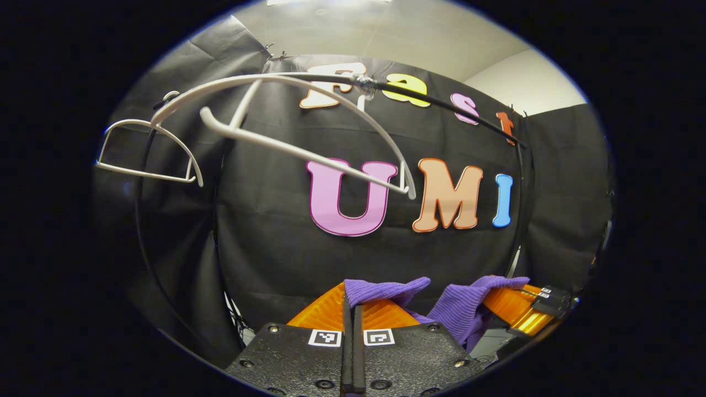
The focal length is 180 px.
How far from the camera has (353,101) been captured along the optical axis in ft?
2.048

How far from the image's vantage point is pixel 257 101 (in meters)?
0.574

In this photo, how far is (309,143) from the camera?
610mm

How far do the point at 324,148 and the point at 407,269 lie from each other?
600mm

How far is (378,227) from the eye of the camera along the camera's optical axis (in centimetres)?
60.1

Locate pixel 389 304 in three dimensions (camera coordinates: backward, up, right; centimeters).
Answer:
(-10.0, -8.0, 2.5)

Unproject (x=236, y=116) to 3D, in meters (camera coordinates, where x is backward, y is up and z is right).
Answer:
(-0.092, 0.069, -0.084)

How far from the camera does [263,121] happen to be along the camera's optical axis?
0.578 m

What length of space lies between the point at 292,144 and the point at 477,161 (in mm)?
788

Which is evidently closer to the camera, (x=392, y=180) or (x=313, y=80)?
(x=313, y=80)

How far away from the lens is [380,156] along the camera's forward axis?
61.1 cm

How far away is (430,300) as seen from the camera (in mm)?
594

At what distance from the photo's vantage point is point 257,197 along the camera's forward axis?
55.0cm

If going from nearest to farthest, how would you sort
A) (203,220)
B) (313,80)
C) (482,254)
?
(313,80)
(203,220)
(482,254)

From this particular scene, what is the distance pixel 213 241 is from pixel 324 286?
46.7 cm

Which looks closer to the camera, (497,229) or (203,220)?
(203,220)

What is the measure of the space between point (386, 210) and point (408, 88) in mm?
668

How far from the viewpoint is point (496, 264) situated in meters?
0.593

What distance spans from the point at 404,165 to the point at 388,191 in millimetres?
290

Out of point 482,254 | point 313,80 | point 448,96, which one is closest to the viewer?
point 313,80

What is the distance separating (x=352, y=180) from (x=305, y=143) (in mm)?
242

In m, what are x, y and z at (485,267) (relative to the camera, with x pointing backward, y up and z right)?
(-0.598, -0.355, 0.620)
